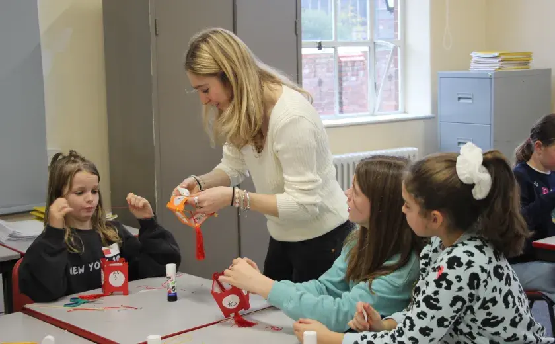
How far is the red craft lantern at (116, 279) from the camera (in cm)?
224.0
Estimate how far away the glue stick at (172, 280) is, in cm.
213.3
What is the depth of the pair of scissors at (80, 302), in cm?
216.4
